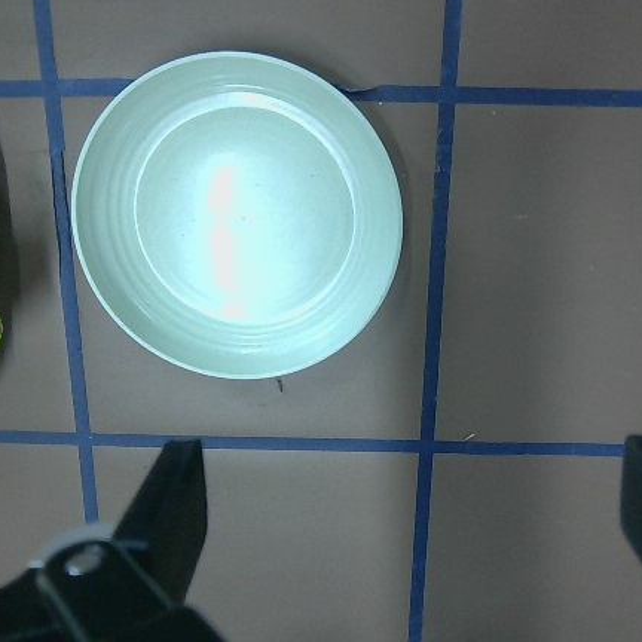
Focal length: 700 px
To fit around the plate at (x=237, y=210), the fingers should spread 8 in.
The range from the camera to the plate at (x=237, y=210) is 17 in.
